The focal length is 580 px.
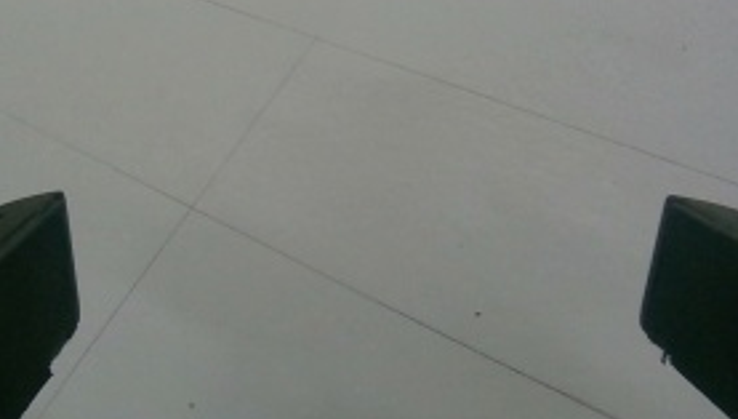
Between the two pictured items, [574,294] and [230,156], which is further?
[230,156]

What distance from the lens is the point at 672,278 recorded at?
0.306 feet

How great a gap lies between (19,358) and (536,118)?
0.20m

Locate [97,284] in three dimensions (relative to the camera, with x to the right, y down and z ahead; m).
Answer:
(-0.096, 0.026, 0.196)

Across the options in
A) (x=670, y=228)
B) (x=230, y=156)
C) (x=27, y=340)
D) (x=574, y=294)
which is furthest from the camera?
(x=230, y=156)

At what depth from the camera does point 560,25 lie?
24.8 cm

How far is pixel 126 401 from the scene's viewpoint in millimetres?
178

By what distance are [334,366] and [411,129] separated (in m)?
0.09

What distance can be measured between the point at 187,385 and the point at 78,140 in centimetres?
11.3

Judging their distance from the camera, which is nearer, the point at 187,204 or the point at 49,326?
the point at 49,326

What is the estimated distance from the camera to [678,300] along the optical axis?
3.65 inches

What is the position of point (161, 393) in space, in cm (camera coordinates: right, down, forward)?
(-6.6, 5.8, 17.9)

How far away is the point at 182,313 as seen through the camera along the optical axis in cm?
19.1

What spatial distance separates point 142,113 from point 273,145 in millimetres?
59

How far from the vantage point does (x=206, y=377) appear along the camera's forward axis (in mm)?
182

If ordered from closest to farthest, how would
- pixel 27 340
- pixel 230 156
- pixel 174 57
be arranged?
1. pixel 27 340
2. pixel 230 156
3. pixel 174 57

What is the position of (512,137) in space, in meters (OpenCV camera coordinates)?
(0.053, -0.027, 0.222)

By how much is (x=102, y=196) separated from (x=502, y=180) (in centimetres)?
14.9

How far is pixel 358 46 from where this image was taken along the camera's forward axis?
0.803 ft

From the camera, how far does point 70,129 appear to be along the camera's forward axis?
0.23 m

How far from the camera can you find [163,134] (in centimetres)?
22.5

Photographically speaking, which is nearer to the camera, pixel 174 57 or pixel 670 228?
pixel 670 228

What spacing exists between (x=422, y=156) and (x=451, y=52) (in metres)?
0.05
